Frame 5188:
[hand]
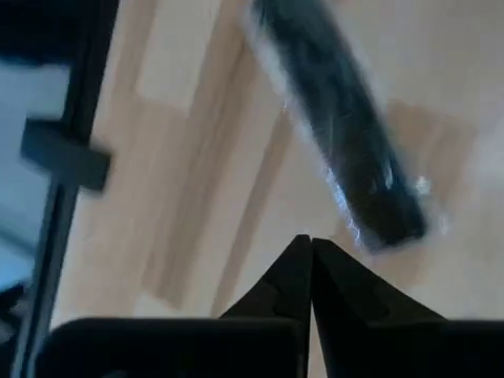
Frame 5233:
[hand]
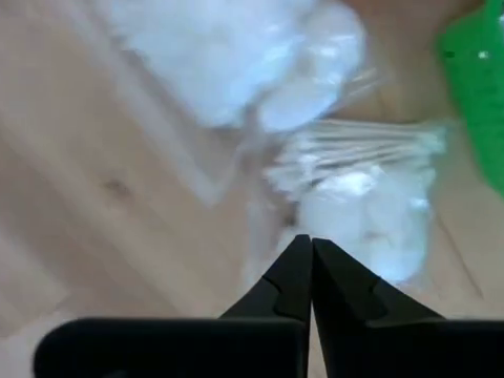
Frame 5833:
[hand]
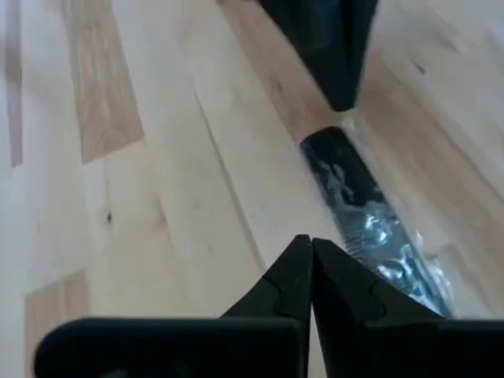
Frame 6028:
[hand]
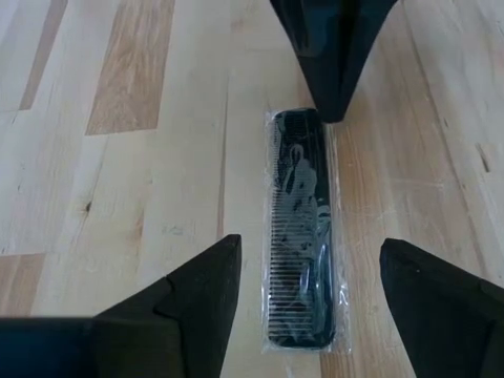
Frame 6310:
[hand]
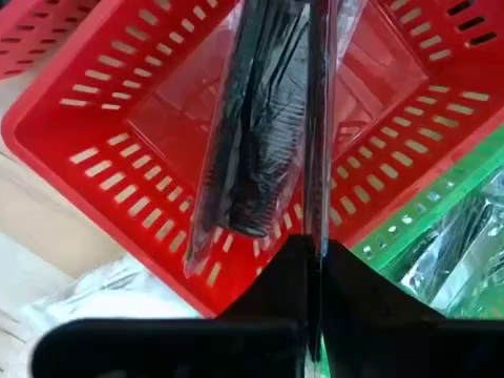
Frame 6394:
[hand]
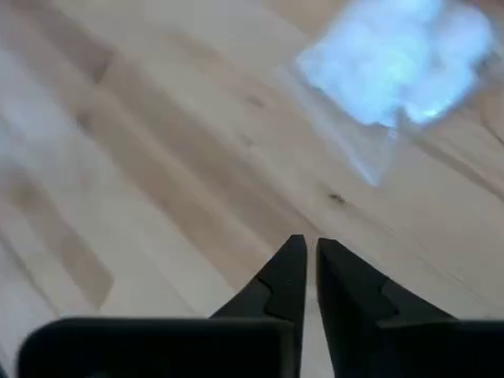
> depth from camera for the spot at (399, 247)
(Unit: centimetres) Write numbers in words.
Nineteen centimetres
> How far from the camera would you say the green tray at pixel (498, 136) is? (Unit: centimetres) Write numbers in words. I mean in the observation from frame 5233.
Fourteen centimetres
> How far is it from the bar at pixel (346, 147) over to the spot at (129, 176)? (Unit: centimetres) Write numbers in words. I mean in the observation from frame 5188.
Eleven centimetres
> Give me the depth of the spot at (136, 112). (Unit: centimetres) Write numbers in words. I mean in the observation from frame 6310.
Seventeen centimetres
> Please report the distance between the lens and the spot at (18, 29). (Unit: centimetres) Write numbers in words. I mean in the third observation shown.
Thirty-four centimetres
